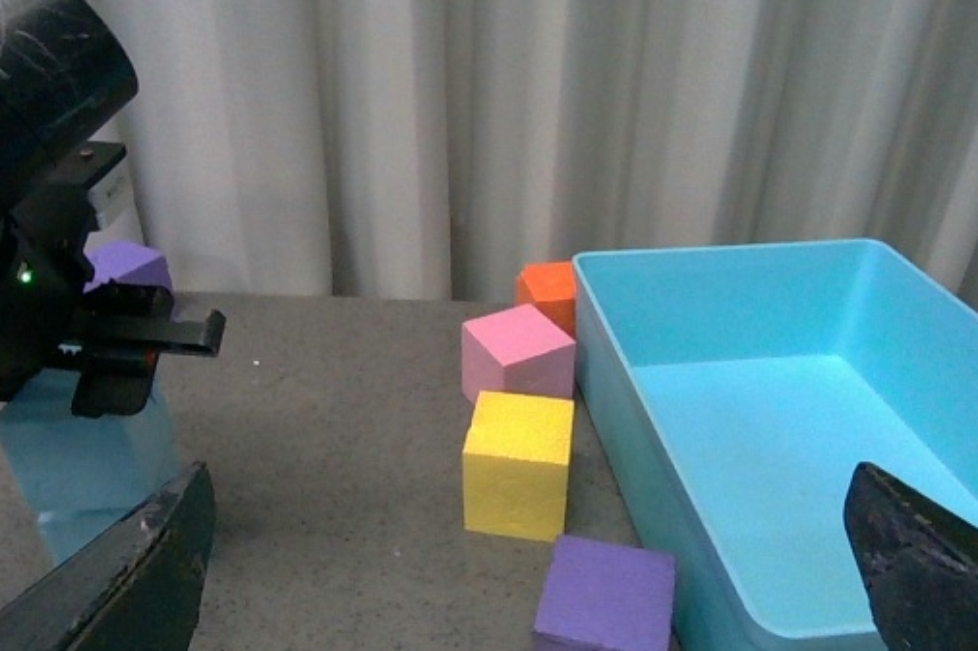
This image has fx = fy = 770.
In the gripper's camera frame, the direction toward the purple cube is down.
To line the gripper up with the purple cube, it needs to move 0.057 m to the right.
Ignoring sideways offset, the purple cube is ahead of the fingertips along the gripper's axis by 0.139 m.
